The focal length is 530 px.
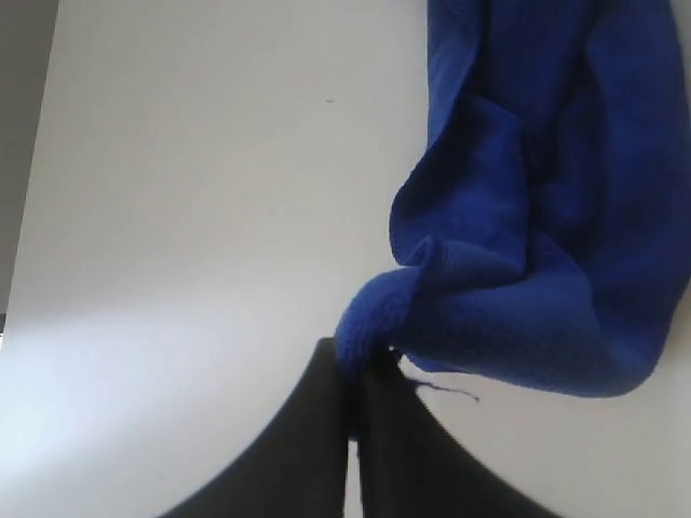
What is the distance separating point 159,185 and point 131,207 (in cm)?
4.3

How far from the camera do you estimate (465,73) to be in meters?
0.273

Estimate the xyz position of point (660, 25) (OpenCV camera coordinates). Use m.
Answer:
(0.141, -0.094, 0.239)

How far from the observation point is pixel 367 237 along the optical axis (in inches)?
12.91

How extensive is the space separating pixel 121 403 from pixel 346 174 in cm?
31.4

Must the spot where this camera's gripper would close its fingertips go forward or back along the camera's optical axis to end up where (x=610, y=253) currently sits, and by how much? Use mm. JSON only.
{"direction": "forward", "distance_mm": 121}

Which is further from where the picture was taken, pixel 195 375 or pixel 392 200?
pixel 195 375

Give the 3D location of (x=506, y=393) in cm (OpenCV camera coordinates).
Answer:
(8.6, 8.3, 28.2)

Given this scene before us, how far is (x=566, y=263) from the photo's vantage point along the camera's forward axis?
0.802ft

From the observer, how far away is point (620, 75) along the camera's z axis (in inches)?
9.59

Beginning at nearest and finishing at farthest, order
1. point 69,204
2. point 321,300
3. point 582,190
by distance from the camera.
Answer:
point 582,190
point 321,300
point 69,204

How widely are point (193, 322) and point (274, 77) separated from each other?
20.0 centimetres

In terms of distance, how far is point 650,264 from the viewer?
0.233 meters

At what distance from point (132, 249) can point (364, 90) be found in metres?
0.262

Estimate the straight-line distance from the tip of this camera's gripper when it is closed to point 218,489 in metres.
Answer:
0.057

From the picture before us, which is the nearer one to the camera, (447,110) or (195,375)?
(447,110)

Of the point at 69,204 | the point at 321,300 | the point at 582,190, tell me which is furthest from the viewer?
the point at 69,204

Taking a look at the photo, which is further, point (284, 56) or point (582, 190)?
point (284, 56)

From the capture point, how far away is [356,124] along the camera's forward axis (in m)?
0.329

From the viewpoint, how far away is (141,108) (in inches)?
17.60

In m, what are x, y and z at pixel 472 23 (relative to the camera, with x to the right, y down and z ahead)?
(0.066, -0.109, 0.274)

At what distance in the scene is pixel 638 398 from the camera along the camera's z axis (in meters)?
0.247

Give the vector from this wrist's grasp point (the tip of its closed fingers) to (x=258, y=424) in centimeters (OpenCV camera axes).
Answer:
(-6.3, 10.6, 26.8)

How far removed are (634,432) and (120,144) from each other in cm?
43.0

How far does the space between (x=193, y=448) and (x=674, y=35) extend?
418 mm

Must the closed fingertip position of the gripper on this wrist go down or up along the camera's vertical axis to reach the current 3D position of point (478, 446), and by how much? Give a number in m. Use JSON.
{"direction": "down", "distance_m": 0.083}

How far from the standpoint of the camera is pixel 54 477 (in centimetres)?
55.4
